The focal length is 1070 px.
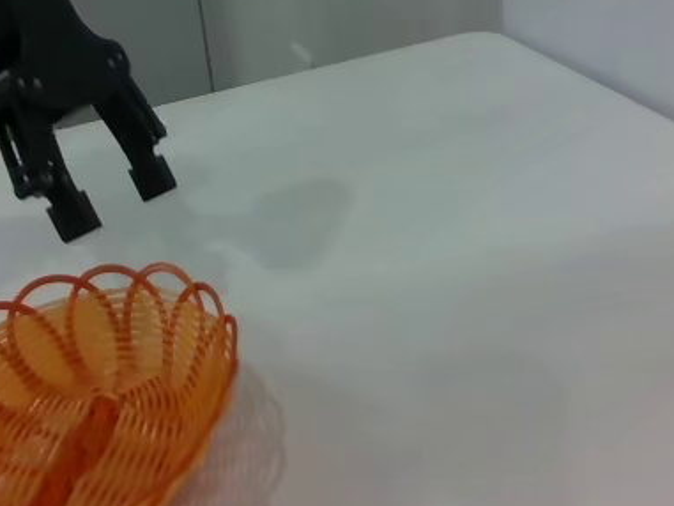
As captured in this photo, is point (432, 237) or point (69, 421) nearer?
point (69, 421)

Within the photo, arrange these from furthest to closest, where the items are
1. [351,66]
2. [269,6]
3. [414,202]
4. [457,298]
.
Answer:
[269,6] → [351,66] → [414,202] → [457,298]

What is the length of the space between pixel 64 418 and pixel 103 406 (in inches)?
0.67

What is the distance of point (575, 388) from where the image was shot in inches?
19.33

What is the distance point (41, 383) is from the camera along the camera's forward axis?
0.468 meters

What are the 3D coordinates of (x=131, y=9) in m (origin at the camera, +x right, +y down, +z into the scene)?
(-0.394, -0.468, 2.021)

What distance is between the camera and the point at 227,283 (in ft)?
1.890

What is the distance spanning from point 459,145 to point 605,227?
0.421 feet

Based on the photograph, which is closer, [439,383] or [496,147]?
[439,383]

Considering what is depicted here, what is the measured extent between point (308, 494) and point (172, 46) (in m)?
1.747

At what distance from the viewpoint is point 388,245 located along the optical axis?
601 mm

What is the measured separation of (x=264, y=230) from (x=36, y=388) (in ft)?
0.632

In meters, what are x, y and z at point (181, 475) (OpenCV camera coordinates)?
(-0.058, 0.083, 0.404)

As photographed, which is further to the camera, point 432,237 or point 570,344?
point 432,237

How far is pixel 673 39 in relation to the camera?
68.7cm

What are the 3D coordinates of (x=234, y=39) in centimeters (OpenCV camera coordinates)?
(-18.6, -38.8, 192.1)

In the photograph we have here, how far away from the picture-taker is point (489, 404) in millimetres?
484

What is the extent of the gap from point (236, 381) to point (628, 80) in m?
0.385

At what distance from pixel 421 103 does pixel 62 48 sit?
35.6 centimetres

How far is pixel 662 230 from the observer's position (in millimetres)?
600

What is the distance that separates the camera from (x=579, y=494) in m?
0.437

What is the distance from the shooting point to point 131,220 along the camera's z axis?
0.640 metres

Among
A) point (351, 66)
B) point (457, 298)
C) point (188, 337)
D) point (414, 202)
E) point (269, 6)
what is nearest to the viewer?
point (188, 337)
